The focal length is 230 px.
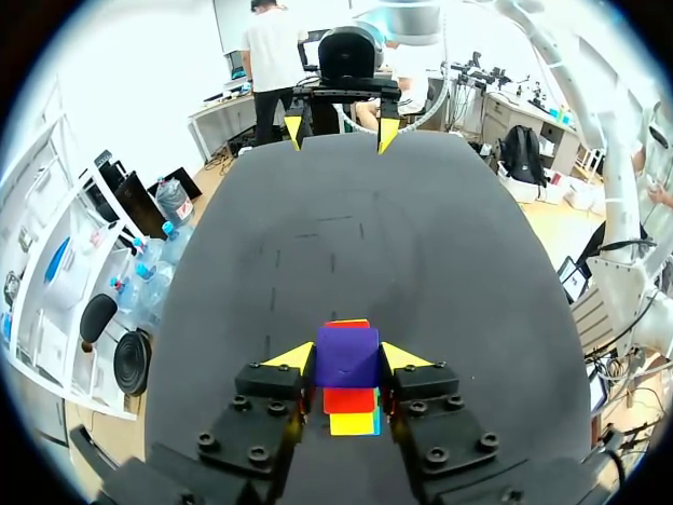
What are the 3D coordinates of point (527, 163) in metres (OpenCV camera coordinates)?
(1.472, -0.713, 1.192)

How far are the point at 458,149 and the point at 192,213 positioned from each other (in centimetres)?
206.1

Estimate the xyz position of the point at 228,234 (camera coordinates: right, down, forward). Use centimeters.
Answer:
(-20.4, -3.4, 39.3)

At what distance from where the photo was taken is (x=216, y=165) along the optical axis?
235.7 centimetres

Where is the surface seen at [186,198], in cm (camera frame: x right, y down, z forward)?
(-133.8, -49.1, 165.7)

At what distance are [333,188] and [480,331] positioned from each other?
1.170 feet

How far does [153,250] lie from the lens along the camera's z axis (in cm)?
98.4

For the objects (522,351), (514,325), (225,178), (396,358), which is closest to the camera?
(396,358)

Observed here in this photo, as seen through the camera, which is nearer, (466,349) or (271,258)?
(466,349)

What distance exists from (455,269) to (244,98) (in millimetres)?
2494

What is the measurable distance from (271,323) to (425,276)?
0.705 ft

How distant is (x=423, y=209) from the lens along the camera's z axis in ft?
1.22

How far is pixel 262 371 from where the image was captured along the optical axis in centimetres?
7.7

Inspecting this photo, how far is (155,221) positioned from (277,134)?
1725 mm

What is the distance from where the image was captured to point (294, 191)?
445mm

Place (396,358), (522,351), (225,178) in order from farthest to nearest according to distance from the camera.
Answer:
(225,178) → (522,351) → (396,358)

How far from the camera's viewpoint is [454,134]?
57.1cm

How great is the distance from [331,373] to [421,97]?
2.09 meters

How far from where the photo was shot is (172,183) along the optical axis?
147.9 centimetres

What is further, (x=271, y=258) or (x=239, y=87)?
(x=239, y=87)

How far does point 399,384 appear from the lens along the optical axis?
69mm

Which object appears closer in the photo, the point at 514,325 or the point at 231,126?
the point at 514,325

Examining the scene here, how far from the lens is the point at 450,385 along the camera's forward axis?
6.5 cm
